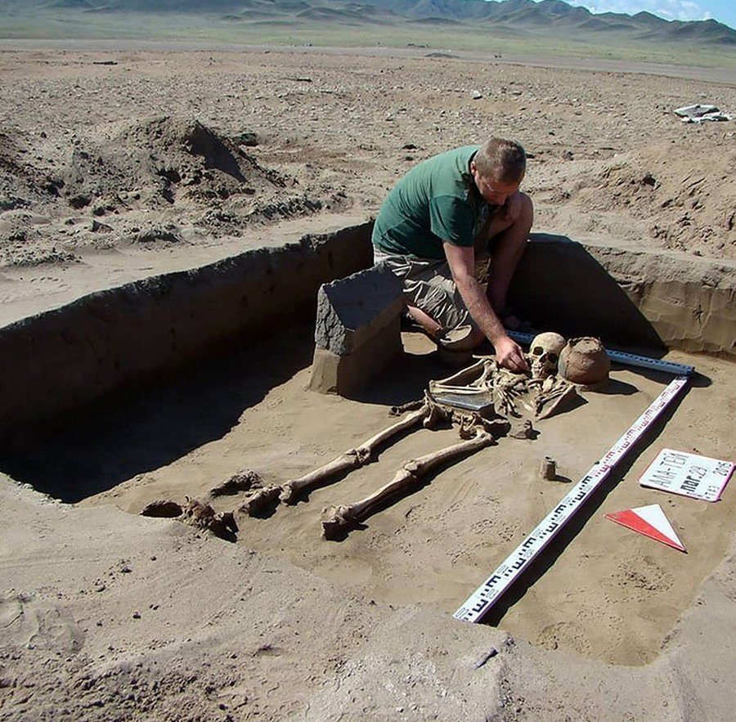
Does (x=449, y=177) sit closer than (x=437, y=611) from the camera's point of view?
No

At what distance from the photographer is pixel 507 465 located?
4.21 meters

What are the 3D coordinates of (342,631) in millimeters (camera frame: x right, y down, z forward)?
(-74, 775, 2553)

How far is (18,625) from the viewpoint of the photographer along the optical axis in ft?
8.23

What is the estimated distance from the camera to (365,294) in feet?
16.9

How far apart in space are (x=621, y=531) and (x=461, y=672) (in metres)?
1.52

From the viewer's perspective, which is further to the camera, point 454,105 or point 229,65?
point 229,65

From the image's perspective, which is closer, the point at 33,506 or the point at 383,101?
the point at 33,506

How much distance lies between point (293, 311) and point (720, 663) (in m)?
3.94

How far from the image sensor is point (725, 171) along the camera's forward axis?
7000 millimetres

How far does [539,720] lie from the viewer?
2275mm

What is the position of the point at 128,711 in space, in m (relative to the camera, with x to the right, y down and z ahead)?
(-0.60, 0.88, 2.24)

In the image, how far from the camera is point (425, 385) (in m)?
5.26

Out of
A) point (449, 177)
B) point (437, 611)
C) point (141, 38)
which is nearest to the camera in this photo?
point (437, 611)

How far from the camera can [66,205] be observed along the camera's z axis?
677 centimetres

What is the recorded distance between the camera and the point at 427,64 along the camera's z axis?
26469 millimetres

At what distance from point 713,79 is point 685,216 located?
2297 cm

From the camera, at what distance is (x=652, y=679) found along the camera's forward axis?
2490mm

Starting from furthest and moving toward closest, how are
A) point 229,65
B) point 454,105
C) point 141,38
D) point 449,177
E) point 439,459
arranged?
point 141,38 > point 229,65 > point 454,105 > point 449,177 > point 439,459

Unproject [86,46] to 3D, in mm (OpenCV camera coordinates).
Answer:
(-10384, -11605, 32844)

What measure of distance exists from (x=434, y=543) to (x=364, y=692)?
128cm

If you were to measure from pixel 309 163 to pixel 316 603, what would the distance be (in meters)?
7.32

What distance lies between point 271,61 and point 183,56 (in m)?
2.49
